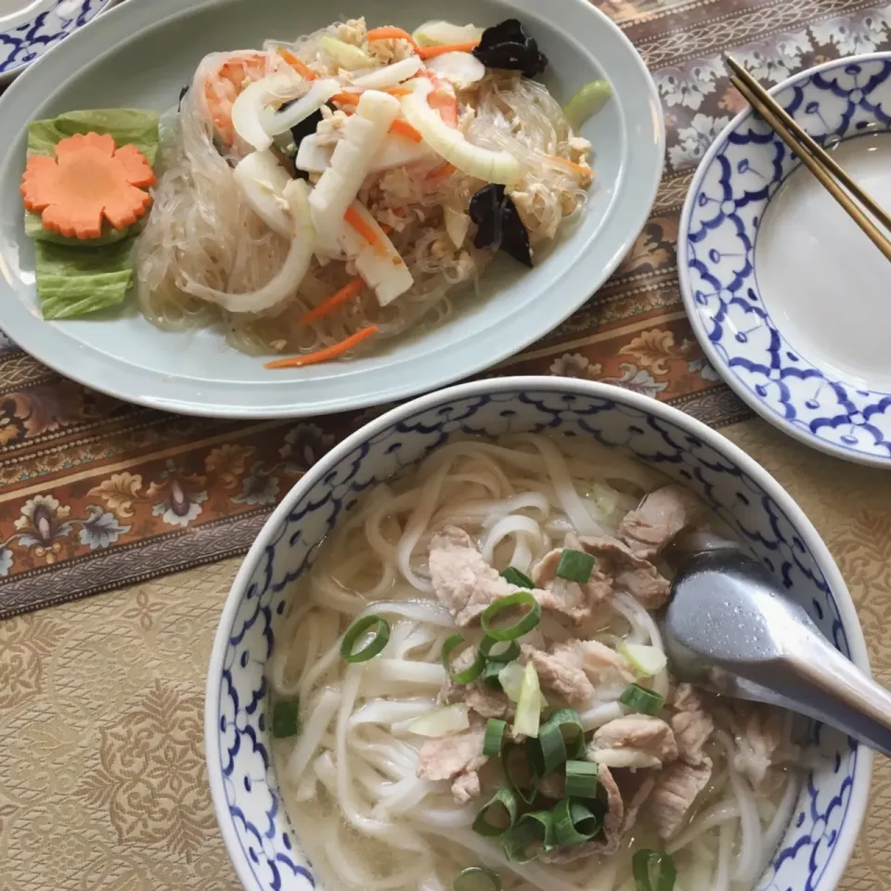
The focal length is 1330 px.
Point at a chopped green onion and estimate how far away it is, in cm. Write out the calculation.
Pixel: (528, 704)
Endpoints: (525, 735), (532, 664)
Span in pixels = sqrt((532 - 525)^2 + (735 - 664)^2) = 71 px
Physical span ≈ 1.9 cm
Depth = focal length * physical span / span in pixels = 1330 * 1.9 / 71 = 35.6 cm
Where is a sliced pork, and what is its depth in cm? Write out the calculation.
Pixel: (578, 668)
Endpoints: (523, 660), (633, 672)
Span in pixels = sqrt((633 - 523)^2 + (672 - 660)^2) = 111 px
Physical span ≈ 3.1 cm
Depth = focal length * physical span / span in pixels = 1330 * 3.1 / 111 = 37.1 cm
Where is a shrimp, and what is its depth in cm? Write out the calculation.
Pixel: (234, 84)
Endpoints: (210, 119), (259, 52)
Span in pixels = sqrt((259 - 210)^2 + (119 - 52)^2) = 83 px
Physical span ≈ 2.9 cm
Depth = focal length * physical span / span in pixels = 1330 * 2.9 / 83 = 46.5 cm
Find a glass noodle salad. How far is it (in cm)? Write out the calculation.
Pixel: (355, 182)
Endpoints: (139, 264), (607, 93)
Span in pixels = sqrt((607 - 139)^2 + (264 - 93)^2) = 498 px
Physical span ≈ 17.2 cm
Depth = focal length * physical span / span in pixels = 1330 * 17.2 / 498 = 45.9 cm
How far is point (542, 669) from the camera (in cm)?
36.7
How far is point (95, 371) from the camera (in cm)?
43.7
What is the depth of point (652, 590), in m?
0.383
